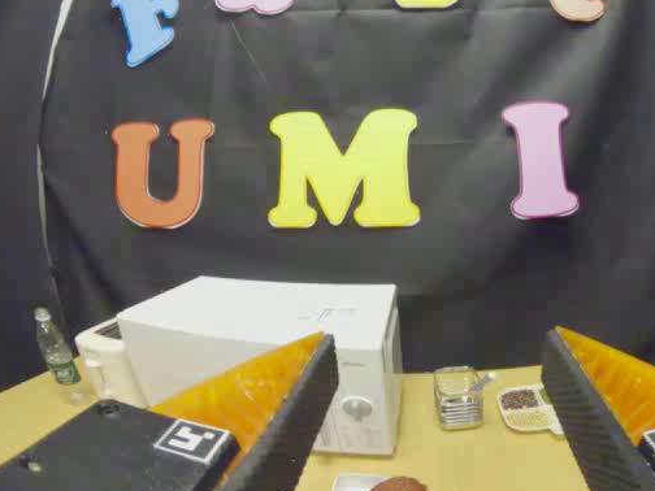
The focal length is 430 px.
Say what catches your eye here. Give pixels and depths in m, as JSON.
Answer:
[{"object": "metal basket", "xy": [458, 396], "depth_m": 0.635}]

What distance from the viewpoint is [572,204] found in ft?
2.721

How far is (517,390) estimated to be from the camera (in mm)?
699

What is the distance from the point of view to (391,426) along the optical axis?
56.4cm

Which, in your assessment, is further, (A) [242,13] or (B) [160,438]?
(A) [242,13]

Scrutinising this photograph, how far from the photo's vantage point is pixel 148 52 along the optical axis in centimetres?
97.8

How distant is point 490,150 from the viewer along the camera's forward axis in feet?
2.837

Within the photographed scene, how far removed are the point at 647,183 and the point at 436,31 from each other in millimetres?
683

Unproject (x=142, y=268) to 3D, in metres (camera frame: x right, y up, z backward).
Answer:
(-0.505, -0.088, -1.053)

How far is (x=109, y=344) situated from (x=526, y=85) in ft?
3.484

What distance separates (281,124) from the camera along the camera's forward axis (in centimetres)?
97.6

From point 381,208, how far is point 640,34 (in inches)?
33.93

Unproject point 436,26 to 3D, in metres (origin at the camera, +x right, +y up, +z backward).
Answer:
(0.244, 0.600, -0.856)

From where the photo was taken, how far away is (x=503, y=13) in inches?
31.73

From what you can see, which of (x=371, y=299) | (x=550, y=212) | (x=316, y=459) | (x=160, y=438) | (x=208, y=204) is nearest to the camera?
(x=160, y=438)

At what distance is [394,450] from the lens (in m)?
0.592

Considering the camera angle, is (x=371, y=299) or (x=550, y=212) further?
(x=550, y=212)

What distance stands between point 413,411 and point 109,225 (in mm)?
912
